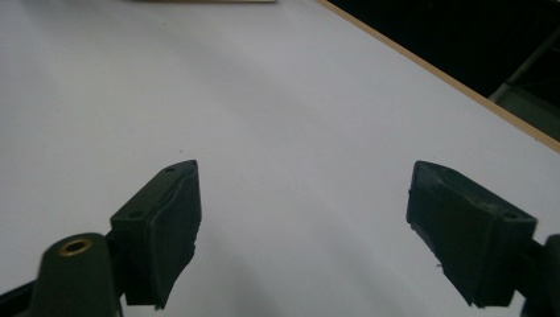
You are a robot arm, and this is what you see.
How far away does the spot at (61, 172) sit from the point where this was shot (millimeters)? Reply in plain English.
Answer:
Somewhere near 153 mm.
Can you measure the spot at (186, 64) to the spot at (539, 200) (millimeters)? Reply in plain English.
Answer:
Approximately 330 mm.
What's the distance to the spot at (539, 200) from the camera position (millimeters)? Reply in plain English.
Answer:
Looks like 246 mm.
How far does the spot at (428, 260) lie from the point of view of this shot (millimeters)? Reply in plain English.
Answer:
Around 174 mm.
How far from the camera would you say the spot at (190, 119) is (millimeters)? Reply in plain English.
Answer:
The depth is 207 mm.
